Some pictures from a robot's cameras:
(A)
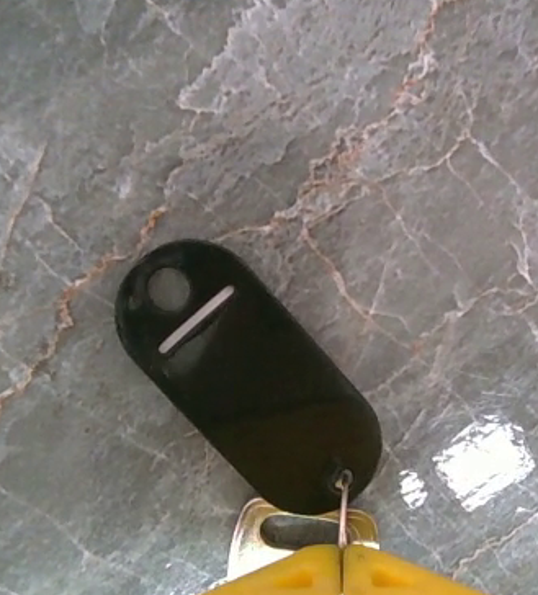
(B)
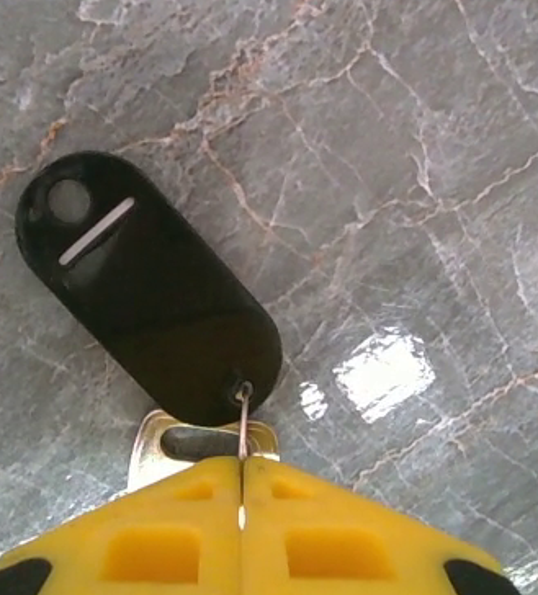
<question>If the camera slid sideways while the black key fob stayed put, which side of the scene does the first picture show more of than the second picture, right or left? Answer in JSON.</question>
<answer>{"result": "left"}</answer>
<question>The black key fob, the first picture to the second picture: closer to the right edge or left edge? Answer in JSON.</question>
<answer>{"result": "left edge"}</answer>
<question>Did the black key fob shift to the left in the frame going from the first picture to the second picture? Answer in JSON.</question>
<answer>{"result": "yes"}</answer>
